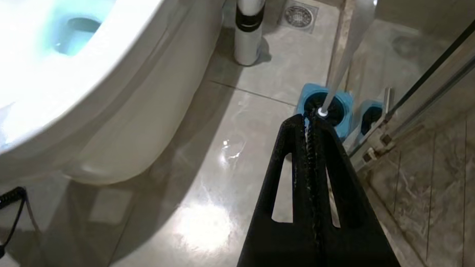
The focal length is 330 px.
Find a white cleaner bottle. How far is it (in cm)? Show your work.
Position in the image: (249, 14)
Endpoints: (235, 11), (263, 14)
Size in pixels = sqrt((263 - 235)^2 + (14 - 11)^2) = 28 px
True size: about 5.8 cm
Distance from the camera = focal length * true size / size in pixels = 330 * 5.8 / 28 = 68.4 cm
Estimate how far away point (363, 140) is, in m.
0.50
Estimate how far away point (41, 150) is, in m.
0.33
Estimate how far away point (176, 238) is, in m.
0.67
